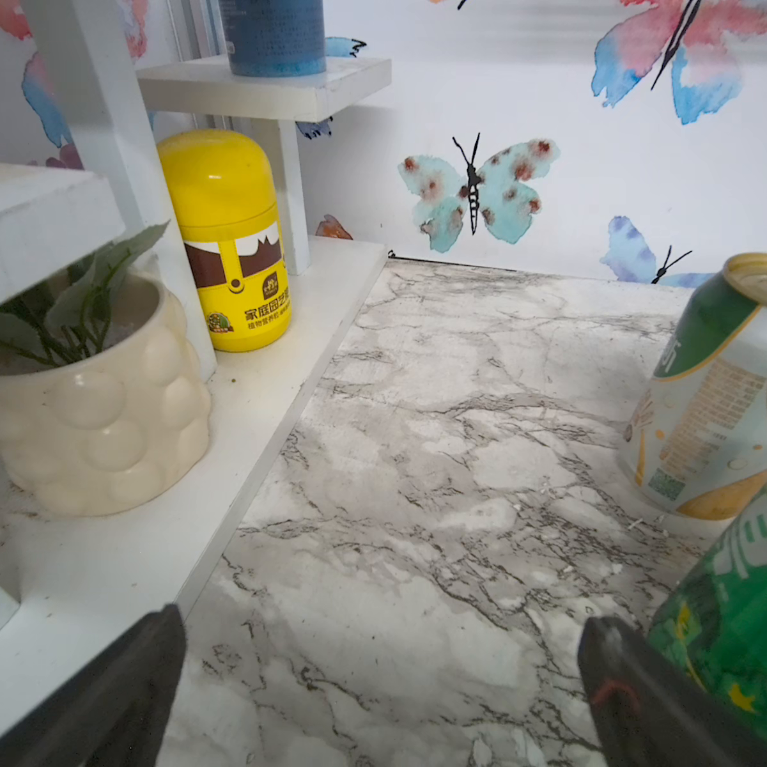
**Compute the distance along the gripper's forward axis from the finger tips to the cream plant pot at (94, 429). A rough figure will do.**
0.09 metres.

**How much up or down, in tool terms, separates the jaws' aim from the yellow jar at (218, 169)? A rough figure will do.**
Approximately 0.08 metres up.

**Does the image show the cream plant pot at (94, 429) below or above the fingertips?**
In the image, the cream plant pot at (94, 429) is above the fingertips.

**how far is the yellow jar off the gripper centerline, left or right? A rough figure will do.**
From here, 0.09 metres to the left.

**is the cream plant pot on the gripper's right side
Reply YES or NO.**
NO

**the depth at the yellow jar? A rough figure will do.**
It's 0.24 metres away.

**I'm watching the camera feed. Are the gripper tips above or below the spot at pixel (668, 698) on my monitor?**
In the image, the gripper tips are above the spot at pixel (668, 698).

